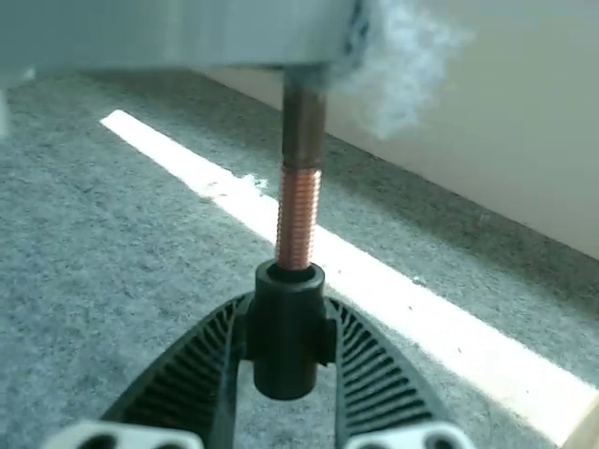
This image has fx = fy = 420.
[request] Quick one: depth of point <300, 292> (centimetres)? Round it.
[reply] 11 centimetres.
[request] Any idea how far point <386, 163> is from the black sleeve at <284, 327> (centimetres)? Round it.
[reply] 42 centimetres.
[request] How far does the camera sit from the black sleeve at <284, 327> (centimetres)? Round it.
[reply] 11 centimetres.
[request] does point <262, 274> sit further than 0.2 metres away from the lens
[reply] No.
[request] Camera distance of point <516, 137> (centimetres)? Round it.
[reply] 42 centimetres.
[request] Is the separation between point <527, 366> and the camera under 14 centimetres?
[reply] No.
